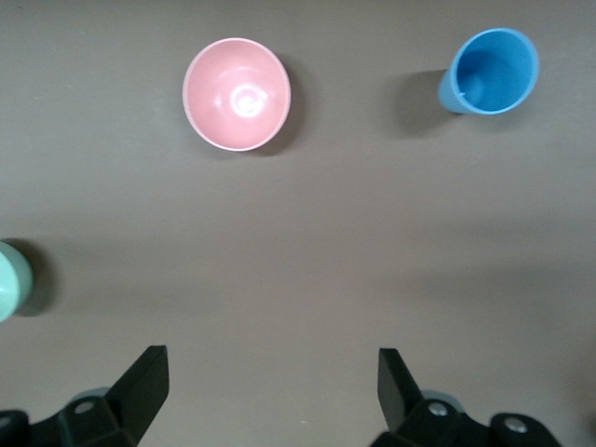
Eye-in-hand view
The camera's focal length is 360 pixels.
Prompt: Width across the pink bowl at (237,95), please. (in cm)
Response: 13.7

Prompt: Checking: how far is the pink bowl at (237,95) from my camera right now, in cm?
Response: 49.5

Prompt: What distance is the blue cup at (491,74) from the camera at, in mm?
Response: 430

